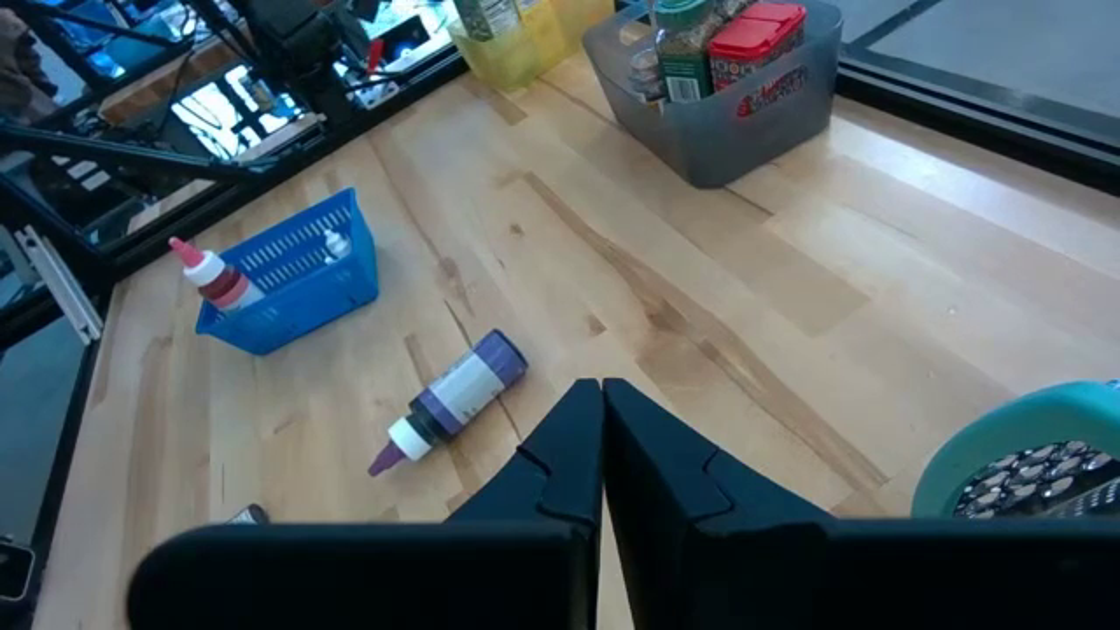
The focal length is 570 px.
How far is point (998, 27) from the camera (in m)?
1.708
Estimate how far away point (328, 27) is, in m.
0.669
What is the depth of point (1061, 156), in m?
0.337
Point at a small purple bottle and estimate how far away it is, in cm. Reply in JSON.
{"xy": [487, 370], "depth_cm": 36.1}
